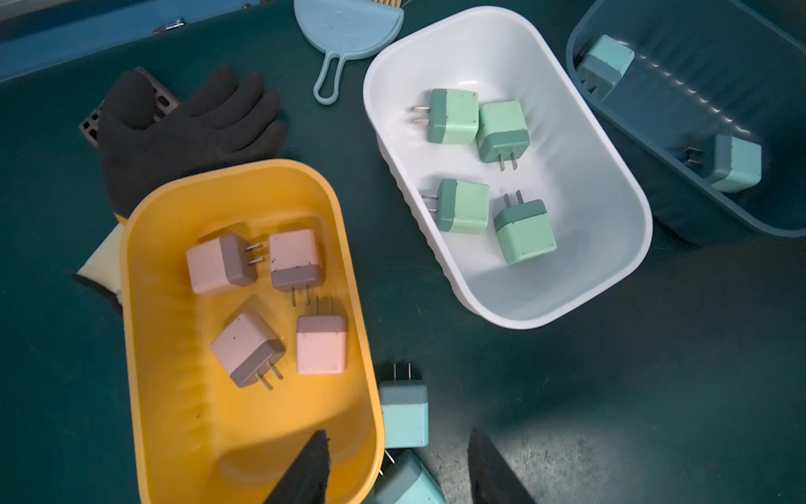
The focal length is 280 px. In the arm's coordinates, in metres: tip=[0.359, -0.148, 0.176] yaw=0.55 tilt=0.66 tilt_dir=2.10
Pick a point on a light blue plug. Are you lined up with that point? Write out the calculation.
Light blue plug: at (603, 67)
Where the gripper would land if it went straight down: (395, 364)
Offset right in the image ≈ 0.200 m
Offset up in the image ≈ 0.257 m
Image right, in the arm's axes = (cos(yaw), sin(yaw)) = (cos(0.55), sin(0.55)) = (0.853, 0.523)
Image up, in the arm's axes = (-sin(yaw), cos(yaw)) = (-0.523, 0.853)
Move = offset right × image right + offset up × image up = 0.200 × (0.853, 0.523) + 0.257 × (-0.523, 0.853) = (0.036, 0.324) m
Target = tip + move = (0.359, -0.148) + (0.036, 0.324) = (0.395, 0.176) m
Length of the move = √(0.036² + 0.324²) = 0.326 m
Lined up (within 0.02 m)? 0.326 ≥ 0.02, so no
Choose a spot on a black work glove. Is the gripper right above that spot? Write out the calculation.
Black work glove: at (222, 130)
Where the gripper would land if it went straight down: (395, 364)
Offset right in the image ≈ -0.160 m
Offset up in the image ≈ 0.200 m
Image right, in the arm's axes = (cos(yaw), sin(yaw)) = (cos(0.55), sin(0.55)) = (0.853, 0.523)
Image up, in the arm's axes = (-sin(yaw), cos(yaw)) = (-0.523, 0.853)
Move = offset right × image right + offset up × image up = -0.160 × (0.853, 0.523) + 0.200 × (-0.523, 0.853) = (-0.241, 0.087) m
Target = tip + move = (0.359, -0.148) + (-0.241, 0.087) = (0.118, -0.061) m
Length of the move = √((-0.241)² + 0.087²) = 0.256 m
Lined up (within 0.02 m)? 0.256 ≥ 0.02, so no
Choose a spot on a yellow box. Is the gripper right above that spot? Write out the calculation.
Yellow box: at (219, 436)
Where the gripper would land if it went straight down: (395, 364)
Offset right in the image ≈ -0.150 m
Offset up in the image ≈ -0.053 m
Image right, in the arm's axes = (cos(yaw), sin(yaw)) = (cos(0.55), sin(0.55)) = (0.853, 0.523)
Image up, in the arm's axes = (-sin(yaw), cos(yaw)) = (-0.523, 0.853)
Move = offset right × image right + offset up × image up = -0.150 × (0.853, 0.523) + (-0.053) × (-0.523, 0.853) = (-0.100, -0.124) m
Target = tip + move = (0.359, -0.148) + (-0.100, -0.124) = (0.259, -0.272) m
Length of the move = √((-0.100)² + (-0.124)²) = 0.159 m
Lined up (within 0.02 m)? 0.159 ≥ 0.02, so no
